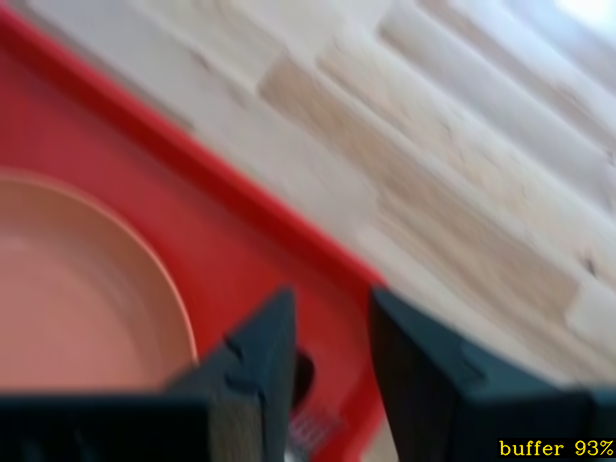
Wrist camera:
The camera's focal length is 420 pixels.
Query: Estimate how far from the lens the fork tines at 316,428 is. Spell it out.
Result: twenty-eight centimetres
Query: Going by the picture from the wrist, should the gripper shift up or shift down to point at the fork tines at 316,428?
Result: down
